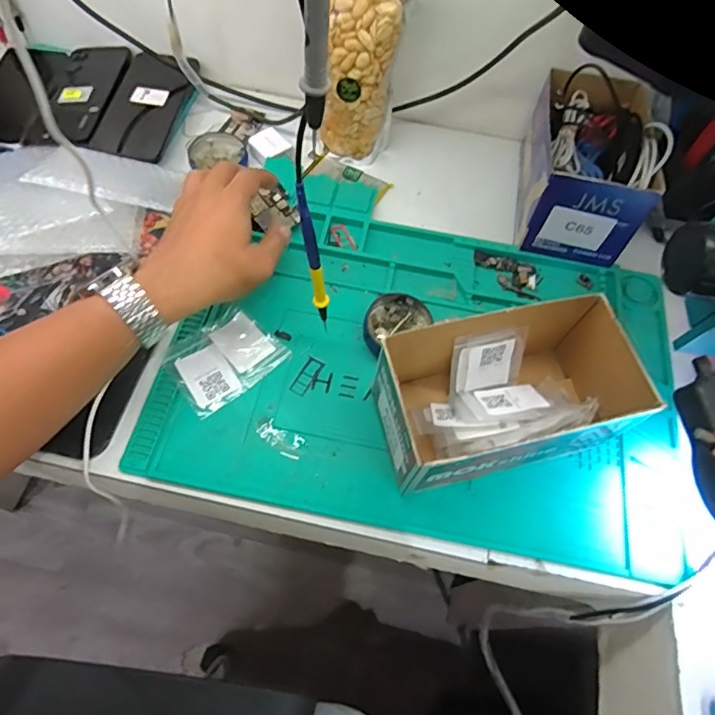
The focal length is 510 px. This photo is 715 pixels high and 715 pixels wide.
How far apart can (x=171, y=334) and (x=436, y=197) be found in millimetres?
325

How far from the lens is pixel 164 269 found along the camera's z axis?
1.239ft

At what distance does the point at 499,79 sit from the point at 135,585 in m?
1.115

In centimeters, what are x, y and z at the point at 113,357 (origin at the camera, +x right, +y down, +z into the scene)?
(-17.8, 0.0, 36.9)

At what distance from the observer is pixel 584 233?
48.4 cm

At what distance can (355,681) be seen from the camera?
1025 millimetres

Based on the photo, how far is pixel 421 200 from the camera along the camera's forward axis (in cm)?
56.8

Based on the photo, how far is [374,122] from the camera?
1.762ft

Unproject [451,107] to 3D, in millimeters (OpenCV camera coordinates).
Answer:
(109, -290, 590)

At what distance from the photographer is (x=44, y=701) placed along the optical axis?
16.28 inches

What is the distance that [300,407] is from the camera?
1.432ft

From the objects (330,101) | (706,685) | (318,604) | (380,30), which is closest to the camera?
(706,685)

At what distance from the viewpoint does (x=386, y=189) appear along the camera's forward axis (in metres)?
0.562

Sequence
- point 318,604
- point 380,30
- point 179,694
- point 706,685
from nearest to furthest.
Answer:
point 706,685, point 179,694, point 380,30, point 318,604

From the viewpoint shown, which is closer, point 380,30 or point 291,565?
point 380,30

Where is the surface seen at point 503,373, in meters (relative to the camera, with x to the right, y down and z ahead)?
(0.124, 0.014, 0.430)

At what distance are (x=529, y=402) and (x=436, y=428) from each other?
0.261 ft

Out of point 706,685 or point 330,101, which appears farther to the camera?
point 330,101

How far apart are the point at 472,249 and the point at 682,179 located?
0.237 meters

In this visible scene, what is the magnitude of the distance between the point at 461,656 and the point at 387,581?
8.05 inches

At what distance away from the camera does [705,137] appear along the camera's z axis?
51.5 centimetres

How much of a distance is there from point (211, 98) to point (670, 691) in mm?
709

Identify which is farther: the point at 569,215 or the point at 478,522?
the point at 569,215
